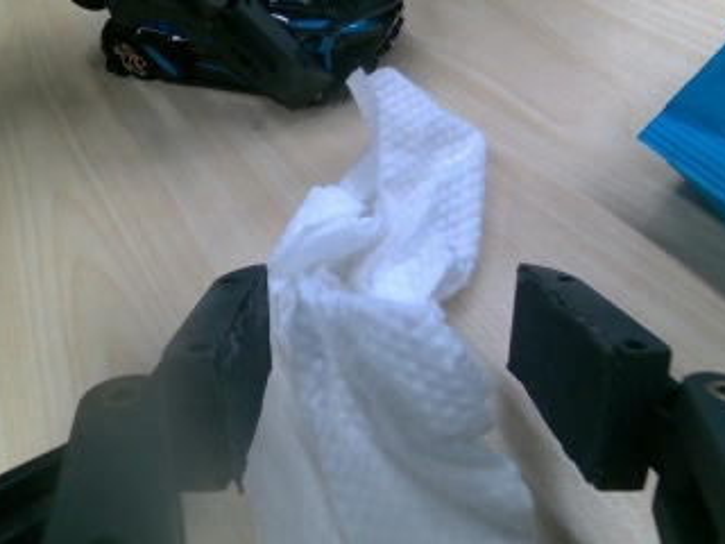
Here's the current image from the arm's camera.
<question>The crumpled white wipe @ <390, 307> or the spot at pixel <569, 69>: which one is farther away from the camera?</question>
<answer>The spot at pixel <569, 69></answer>
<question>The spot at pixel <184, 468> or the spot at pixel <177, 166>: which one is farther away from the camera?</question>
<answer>The spot at pixel <177, 166></answer>
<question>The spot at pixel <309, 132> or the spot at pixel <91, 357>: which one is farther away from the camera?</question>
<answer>The spot at pixel <309, 132></answer>
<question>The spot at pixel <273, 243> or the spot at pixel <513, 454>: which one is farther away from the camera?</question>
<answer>The spot at pixel <273, 243></answer>
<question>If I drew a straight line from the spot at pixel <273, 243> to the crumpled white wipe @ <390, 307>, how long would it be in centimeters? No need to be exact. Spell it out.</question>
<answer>Eight centimetres</answer>
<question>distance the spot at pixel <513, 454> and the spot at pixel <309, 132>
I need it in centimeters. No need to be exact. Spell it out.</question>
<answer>Thirteen centimetres</answer>
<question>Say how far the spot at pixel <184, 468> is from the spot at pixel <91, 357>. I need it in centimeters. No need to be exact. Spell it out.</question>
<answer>Nine centimetres</answer>
